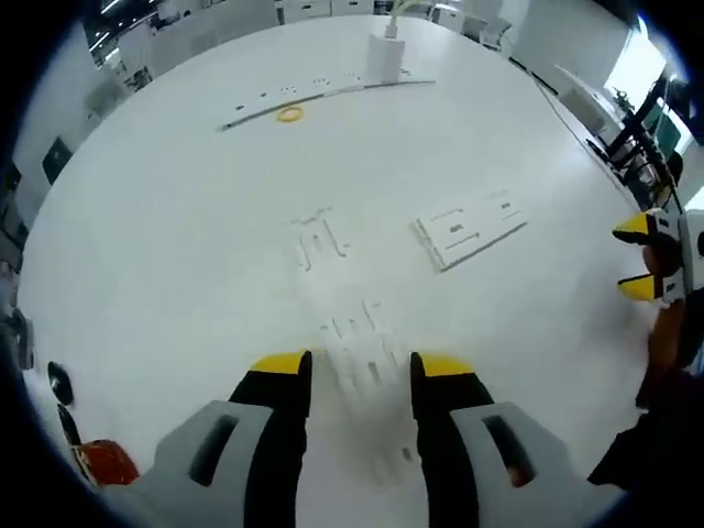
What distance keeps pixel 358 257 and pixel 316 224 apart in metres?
0.037

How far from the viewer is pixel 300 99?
223mm

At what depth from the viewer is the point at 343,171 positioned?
17.7cm

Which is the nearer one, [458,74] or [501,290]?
[501,290]

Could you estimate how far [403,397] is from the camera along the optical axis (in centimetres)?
11.5

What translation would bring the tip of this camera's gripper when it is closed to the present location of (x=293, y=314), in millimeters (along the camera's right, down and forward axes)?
(-37, -16, 9)

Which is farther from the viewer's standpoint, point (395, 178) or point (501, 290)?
point (395, 178)

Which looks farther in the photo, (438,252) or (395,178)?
(395,178)

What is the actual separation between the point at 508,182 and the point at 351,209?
6.19 inches

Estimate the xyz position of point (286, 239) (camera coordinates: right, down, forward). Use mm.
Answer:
(-49, -12, 152)

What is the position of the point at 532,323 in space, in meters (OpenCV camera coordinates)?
(0.130, 0.050, 0.134)

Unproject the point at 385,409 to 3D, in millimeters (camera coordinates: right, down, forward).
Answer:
(15, 87, 112)

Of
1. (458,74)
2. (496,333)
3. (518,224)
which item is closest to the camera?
(496,333)

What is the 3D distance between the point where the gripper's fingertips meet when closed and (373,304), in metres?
0.028

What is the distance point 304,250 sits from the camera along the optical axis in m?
0.149

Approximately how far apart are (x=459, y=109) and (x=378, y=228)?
21.3 centimetres

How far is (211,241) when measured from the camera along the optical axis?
0.150 metres

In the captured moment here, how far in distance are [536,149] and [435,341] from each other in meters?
0.285

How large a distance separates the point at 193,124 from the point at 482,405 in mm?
378

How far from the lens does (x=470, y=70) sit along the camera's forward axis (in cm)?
30.8

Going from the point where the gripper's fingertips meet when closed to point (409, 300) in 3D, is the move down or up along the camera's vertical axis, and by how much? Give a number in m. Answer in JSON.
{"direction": "up", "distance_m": 0.024}

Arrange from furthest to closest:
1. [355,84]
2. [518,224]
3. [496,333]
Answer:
[355,84], [518,224], [496,333]

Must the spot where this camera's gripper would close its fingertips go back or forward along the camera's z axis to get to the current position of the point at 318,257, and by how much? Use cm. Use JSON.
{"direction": "forward", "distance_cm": 2.3}

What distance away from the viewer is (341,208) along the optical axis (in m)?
0.162

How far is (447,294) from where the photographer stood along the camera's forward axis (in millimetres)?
141

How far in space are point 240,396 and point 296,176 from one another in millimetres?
157

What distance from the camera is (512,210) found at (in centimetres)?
17.1
